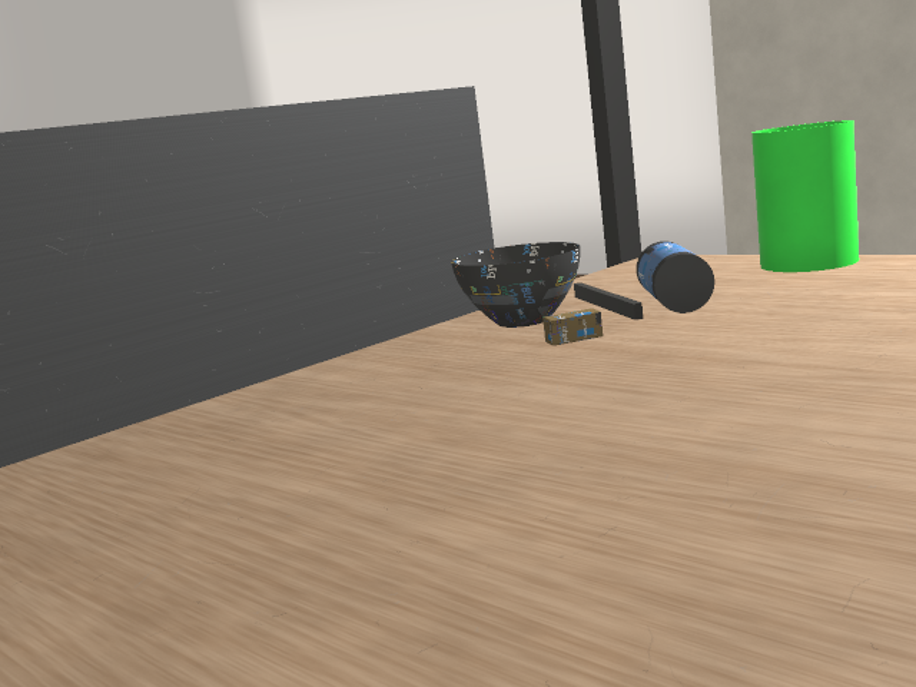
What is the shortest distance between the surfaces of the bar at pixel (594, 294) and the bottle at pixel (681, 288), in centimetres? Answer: 1.6
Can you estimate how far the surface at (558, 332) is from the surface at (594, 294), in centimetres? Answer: 17.7
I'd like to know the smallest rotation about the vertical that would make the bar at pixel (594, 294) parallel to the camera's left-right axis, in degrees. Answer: 76
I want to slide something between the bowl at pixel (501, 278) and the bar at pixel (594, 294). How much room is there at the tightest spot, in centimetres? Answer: 3.8
